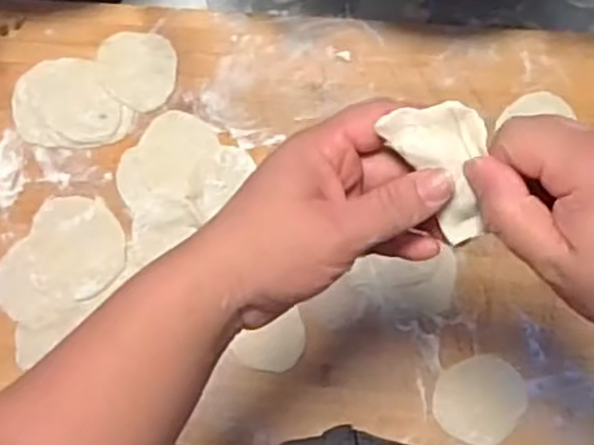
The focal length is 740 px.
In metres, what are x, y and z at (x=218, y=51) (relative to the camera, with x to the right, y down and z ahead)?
(-0.063, -0.138, 0.597)

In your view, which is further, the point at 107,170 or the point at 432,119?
the point at 107,170

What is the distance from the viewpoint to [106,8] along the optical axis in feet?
1.99

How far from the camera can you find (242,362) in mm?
573

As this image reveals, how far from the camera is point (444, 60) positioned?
23.26 inches

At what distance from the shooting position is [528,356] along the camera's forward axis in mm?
575

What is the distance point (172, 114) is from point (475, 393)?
1.072 ft

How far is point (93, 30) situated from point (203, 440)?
34.0cm

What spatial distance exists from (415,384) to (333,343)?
0.07 metres

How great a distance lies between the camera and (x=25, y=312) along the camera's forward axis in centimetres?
58.8

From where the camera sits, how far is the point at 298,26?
23.53 inches

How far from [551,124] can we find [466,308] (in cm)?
29.8

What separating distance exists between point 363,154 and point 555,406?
0.34m

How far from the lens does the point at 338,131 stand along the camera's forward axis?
327mm

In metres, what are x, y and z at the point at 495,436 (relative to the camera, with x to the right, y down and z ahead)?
(0.155, 0.168, 0.574)

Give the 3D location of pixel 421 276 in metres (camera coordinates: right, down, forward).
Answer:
(0.097, 0.042, 0.577)

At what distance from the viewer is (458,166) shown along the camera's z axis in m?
0.32

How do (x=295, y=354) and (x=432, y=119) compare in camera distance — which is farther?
(x=295, y=354)

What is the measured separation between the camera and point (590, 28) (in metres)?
0.61

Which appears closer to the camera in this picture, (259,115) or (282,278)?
(282,278)

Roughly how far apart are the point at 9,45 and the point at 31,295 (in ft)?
0.67
